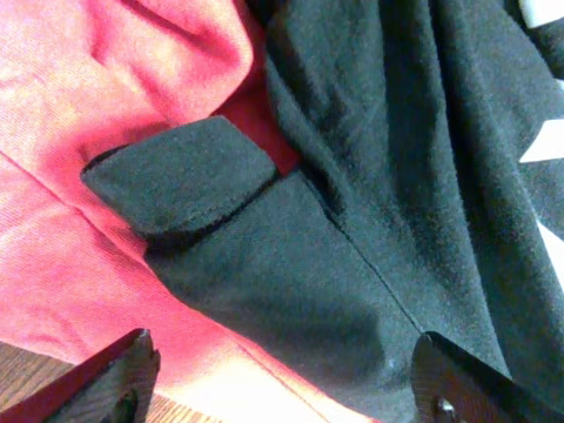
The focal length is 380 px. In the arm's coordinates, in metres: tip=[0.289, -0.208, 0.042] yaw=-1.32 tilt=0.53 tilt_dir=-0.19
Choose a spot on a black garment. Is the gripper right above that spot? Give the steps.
Black garment: at (355, 247)
Spot straight below the gripper: (272, 337)
Gap right in the image ≈ 0.024 m
Gap up in the image ≈ 0.025 m
Image right, in the arm's axes = (cos(yaw), sin(yaw)) = (cos(-1.32), sin(-1.32)) = (0.248, -0.969)
Image up, in the arm's axes = (-sin(yaw), cos(yaw)) = (0.969, 0.248)
Move = gap right * image right + gap up * image up = 0.024 * (0.248, -0.969) + 0.025 * (0.969, 0.248) = (0.030, -0.017) m
Target = tip + move = (0.289, -0.208) + (0.030, -0.017) = (0.319, -0.225) m
Length of the move = sqrt(0.030^2 + (-0.017)^2) = 0.034 m
Lined up (within 0.02 m)? 0.034 >= 0.02, so no
